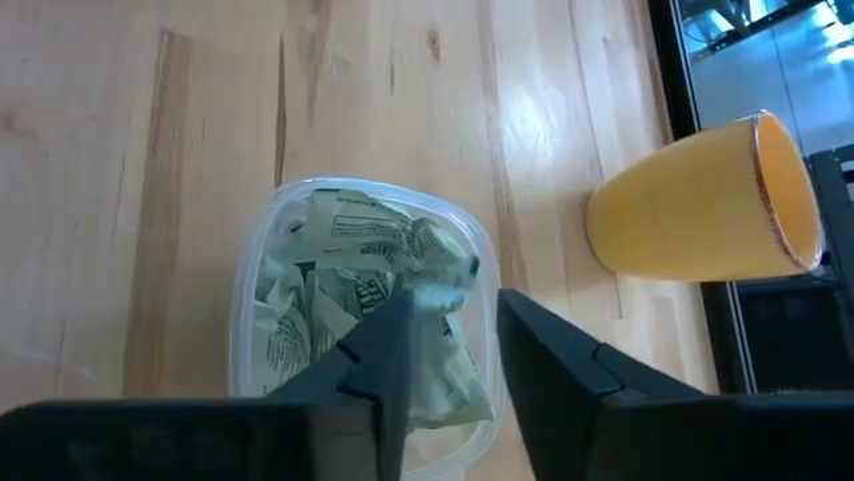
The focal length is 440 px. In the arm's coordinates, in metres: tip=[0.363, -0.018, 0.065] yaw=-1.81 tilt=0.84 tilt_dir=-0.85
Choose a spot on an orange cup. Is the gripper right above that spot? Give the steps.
Orange cup: pixel (703, 215)
Where the gripper would land: (343, 333)
Gap right in the image ≈ 0.161 m
Gap up in the image ≈ 0.060 m
Image right, in the arm's axes = (cos(yaw), sin(yaw)) = (cos(-1.81), sin(-1.81)) = (-0.237, -0.972)
Image up, in the arm's axes = (-sin(yaw), cos(yaw)) = (0.972, -0.237)
Move = gap right × image right + gap up × image up = 0.161 × (-0.237, -0.972) + 0.060 × (0.972, -0.237) = (0.020, -0.171) m
Target = tip + move = (0.363, -0.018) + (0.020, -0.171) = (0.383, -0.189) m
Distance to move = √(0.020² + (-0.171)²) = 0.172 m
Lined up (within 0.02 m)? 0.172 ≥ 0.02, so no
